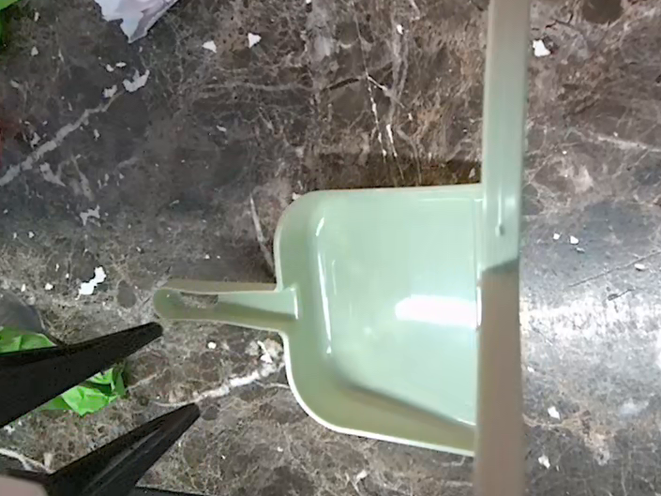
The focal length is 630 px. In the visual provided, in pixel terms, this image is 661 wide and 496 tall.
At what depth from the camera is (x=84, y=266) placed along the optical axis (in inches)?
17.93

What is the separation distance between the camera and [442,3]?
26.5cm

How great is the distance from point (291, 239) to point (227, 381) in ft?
0.38

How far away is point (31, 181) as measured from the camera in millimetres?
460

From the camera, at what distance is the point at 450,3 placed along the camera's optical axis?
262 millimetres

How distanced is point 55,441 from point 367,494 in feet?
0.86

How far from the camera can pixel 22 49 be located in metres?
0.43

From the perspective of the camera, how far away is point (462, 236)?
290mm

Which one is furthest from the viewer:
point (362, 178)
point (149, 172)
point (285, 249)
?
point (149, 172)

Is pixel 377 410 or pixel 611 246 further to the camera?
pixel 377 410

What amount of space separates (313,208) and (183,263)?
0.11m

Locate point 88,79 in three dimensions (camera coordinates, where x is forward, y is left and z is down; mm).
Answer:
(403, 132, -93)

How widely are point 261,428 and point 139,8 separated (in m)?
0.23

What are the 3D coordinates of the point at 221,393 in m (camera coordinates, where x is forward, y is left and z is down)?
(0.419, 0.058, 0.080)

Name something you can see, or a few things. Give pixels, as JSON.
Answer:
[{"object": "brush", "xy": [505, 67]}]

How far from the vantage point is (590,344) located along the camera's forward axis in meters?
0.27

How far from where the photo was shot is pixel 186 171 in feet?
1.25

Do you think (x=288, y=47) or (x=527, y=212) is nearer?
(x=527, y=212)
